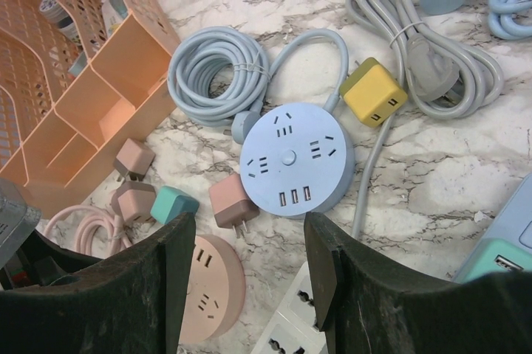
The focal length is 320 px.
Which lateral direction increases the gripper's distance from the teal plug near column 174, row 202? right
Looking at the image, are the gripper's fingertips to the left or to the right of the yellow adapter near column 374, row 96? left
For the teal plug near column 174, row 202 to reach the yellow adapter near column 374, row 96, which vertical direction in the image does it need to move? up
